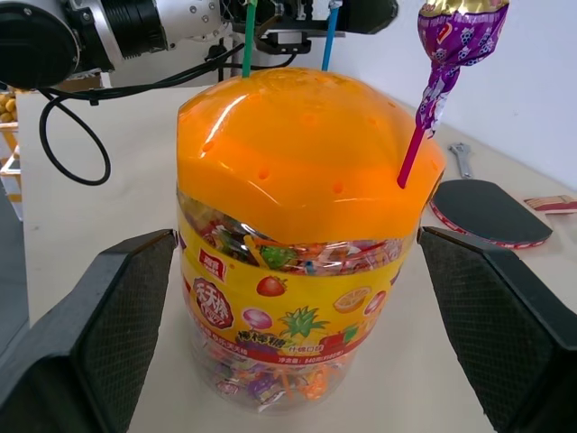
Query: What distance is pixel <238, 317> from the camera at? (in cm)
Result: 16.3 centimeters
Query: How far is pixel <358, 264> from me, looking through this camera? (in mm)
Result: 140 millimeters
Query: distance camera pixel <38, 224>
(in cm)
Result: 34.1 centimeters
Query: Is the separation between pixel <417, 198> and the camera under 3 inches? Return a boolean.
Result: false
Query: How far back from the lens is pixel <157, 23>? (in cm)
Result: 28.8 centimeters
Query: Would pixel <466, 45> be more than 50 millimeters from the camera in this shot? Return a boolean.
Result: true
